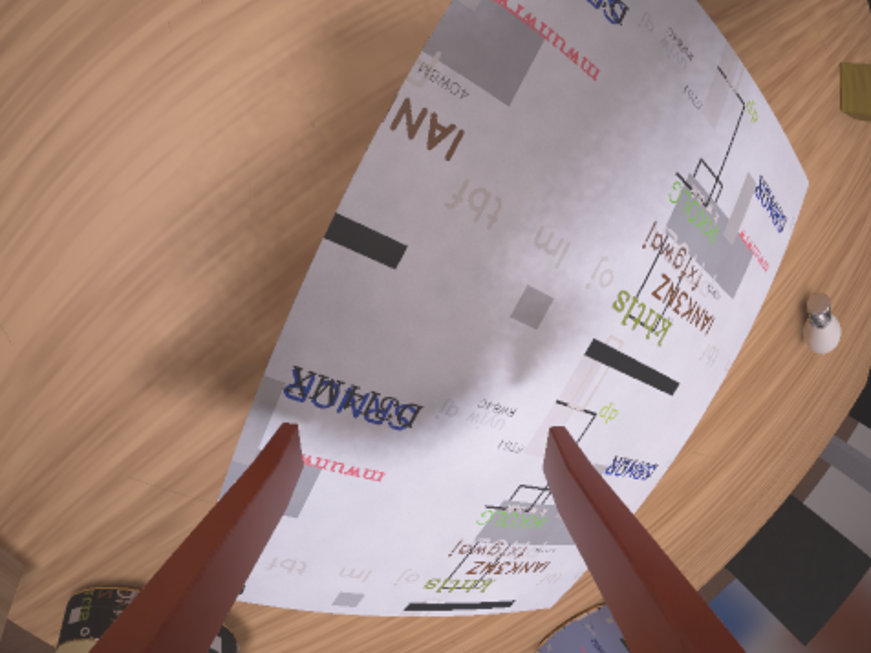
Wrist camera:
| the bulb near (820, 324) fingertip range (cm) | 25.9 |
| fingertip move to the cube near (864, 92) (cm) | 26.7 right, 14.7 up and 8.7 forward |
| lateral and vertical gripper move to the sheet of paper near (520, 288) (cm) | 2.9 right and 3.3 up |
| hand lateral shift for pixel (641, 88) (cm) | 7.2 right |
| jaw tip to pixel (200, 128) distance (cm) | 9.6 |
